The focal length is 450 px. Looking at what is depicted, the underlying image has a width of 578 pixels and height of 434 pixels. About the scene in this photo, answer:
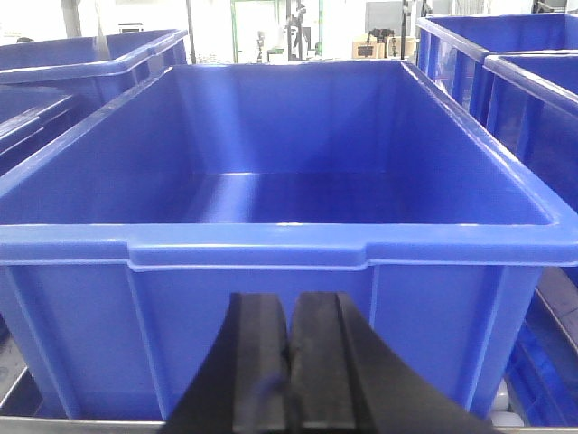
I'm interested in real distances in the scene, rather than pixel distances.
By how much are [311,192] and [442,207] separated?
0.251 meters

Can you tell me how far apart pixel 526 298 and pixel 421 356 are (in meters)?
0.071

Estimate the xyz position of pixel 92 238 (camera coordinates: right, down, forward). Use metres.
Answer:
(-0.103, 0.019, 0.236)

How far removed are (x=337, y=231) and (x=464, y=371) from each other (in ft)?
0.432

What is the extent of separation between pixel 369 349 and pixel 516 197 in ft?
0.764

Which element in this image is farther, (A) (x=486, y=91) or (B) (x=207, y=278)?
(A) (x=486, y=91)

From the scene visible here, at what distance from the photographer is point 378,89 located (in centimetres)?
65.6

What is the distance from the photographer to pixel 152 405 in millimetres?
301

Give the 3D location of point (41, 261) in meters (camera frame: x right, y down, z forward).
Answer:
(-0.129, 0.031, 0.236)

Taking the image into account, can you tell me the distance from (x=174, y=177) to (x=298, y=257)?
0.428 m

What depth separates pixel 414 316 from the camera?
25.8 cm

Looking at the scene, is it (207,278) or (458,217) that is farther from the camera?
(458,217)

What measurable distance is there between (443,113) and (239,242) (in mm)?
288

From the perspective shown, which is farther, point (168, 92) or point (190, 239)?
point (168, 92)

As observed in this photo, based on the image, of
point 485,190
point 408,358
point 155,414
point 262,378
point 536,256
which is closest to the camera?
point 262,378

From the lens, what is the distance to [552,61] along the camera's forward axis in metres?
0.633

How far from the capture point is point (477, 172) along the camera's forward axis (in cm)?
34.2

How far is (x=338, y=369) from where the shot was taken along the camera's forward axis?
8.4cm

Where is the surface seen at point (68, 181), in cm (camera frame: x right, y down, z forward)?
(-17.5, -1.7, 35.8)

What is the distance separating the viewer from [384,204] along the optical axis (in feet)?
1.972

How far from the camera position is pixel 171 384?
29.1cm

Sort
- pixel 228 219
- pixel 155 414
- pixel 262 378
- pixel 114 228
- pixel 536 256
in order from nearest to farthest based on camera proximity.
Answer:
1. pixel 262 378
2. pixel 536 256
3. pixel 114 228
4. pixel 155 414
5. pixel 228 219

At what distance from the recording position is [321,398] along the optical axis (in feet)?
0.251
